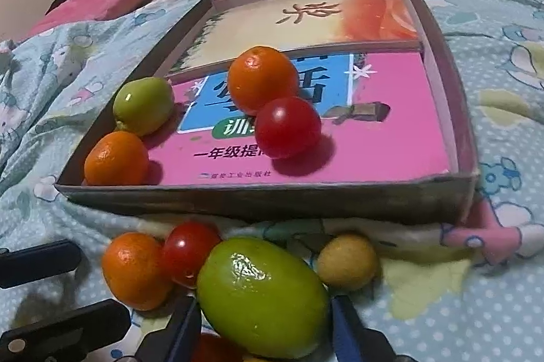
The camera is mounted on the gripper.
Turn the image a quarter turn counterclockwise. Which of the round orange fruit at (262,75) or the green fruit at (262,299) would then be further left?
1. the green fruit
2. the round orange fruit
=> 2.
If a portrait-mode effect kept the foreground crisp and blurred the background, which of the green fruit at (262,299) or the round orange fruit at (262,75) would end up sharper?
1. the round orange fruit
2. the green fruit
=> 2.
